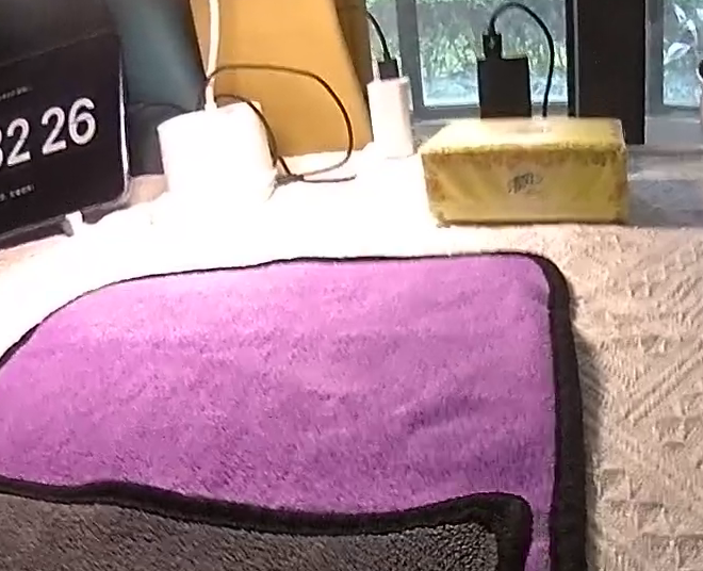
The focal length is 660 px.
What's the distance to the spot at column 316, row 44 from the camera position? Give it in centimetres. A rough figure will do.
51cm

Estimate depth: the yellow tissue pack. Give it in centimetres. A rough figure will do.
37cm

